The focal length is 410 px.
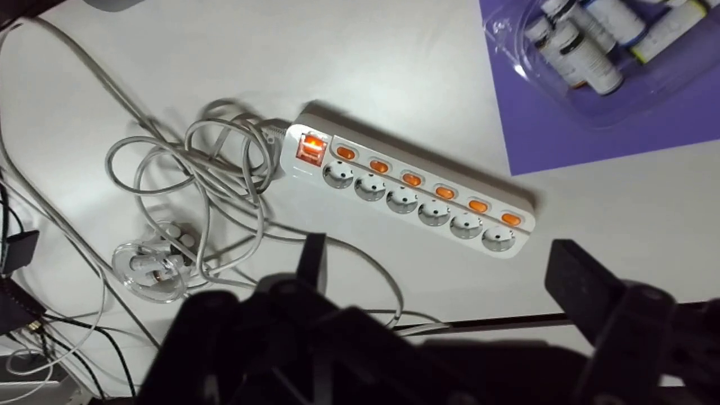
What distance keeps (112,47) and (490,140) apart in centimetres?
48.1

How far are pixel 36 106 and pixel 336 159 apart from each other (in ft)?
1.500

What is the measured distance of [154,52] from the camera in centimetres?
51.0

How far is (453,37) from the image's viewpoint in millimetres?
430

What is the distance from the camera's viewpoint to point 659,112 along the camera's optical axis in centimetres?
41.8

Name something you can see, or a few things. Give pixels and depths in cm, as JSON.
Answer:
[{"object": "larger square switch", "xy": [311, 148], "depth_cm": 49.0}]

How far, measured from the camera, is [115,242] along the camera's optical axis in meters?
0.715

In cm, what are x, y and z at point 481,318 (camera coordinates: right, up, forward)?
(18.2, -17.5, 63.4)

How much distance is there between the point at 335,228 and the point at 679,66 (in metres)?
0.429

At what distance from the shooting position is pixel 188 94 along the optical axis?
0.531 meters

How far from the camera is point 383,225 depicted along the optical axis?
22.67 inches

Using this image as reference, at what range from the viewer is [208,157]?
0.569 meters

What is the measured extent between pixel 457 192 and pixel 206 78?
34.0 cm

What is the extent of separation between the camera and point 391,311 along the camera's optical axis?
0.663m

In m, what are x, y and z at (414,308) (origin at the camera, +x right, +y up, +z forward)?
(0.082, -0.164, 0.651)

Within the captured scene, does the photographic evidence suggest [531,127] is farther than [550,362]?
Yes

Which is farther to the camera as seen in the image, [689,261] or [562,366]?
[689,261]

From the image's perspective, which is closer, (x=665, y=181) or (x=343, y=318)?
(x=343, y=318)
